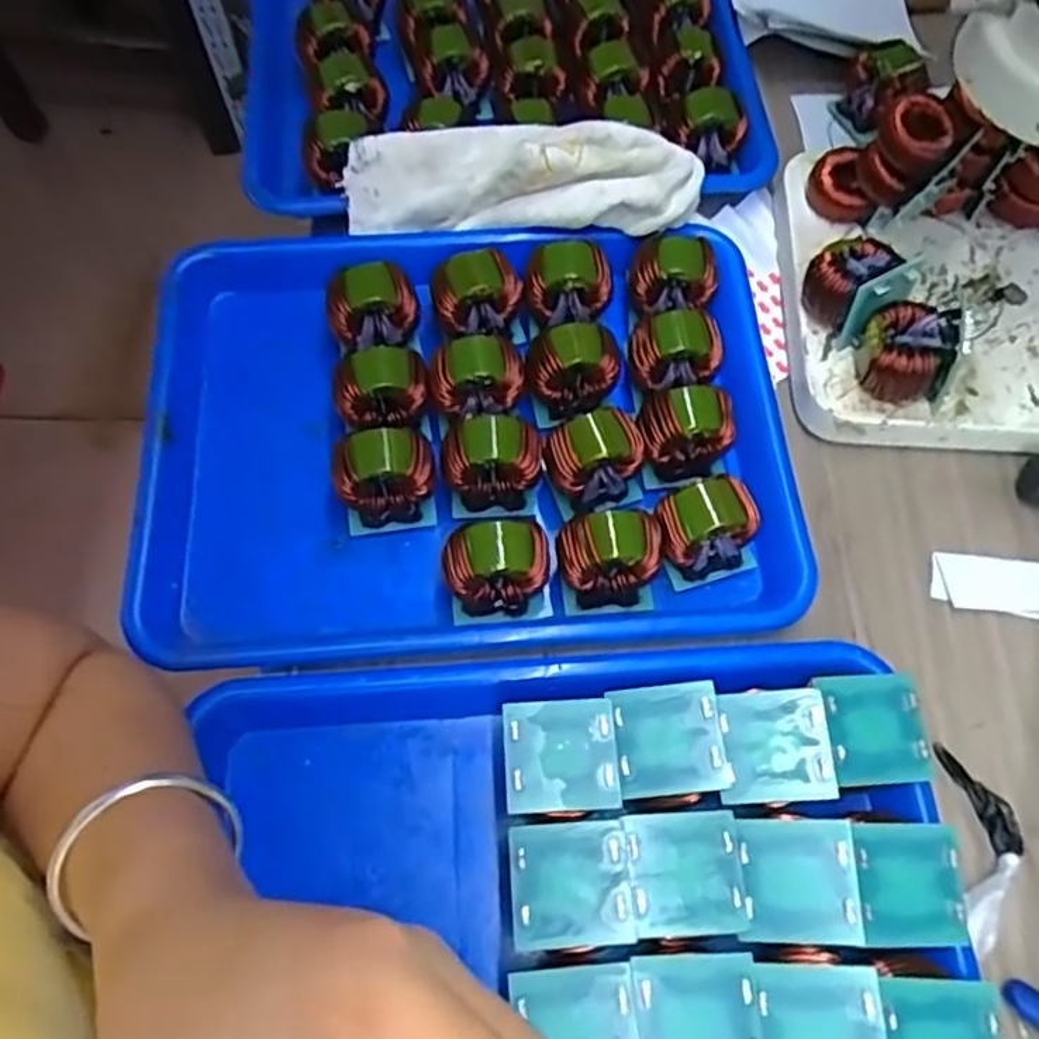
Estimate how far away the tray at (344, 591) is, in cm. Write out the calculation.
Edges: (138, 469), (786, 438)
True span ~ 34.4 cm
Span in pixels = sqrt((786 - 138)**2 + (469 - 438)**2) = 649 px
Focal length ~ 810 px
Depth = focal length * true span / span in pixels = 810 * 34.4 / 649 = 42.9 cm
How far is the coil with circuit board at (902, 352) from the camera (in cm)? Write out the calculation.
Edges: (854, 353), (959, 352)
True span ~ 5.4 cm
Span in pixels = sqrt((959 - 854)**2 + (353 - 352)**2) = 105 px
Depth = focal length * true span / span in pixels = 810 * 5.4 / 105 = 41.7 cm
